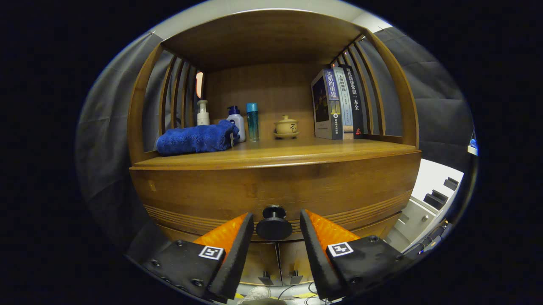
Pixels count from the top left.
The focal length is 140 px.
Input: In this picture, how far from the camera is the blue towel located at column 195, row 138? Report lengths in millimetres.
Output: 210 millimetres
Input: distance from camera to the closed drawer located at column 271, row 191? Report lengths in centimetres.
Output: 15.3 centimetres
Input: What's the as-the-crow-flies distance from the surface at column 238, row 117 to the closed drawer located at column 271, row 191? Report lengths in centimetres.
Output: 31.8 centimetres
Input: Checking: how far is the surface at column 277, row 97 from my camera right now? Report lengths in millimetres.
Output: 443 millimetres
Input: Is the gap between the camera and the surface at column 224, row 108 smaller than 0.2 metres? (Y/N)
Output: N
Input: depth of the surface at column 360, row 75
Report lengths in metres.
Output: 0.248 metres
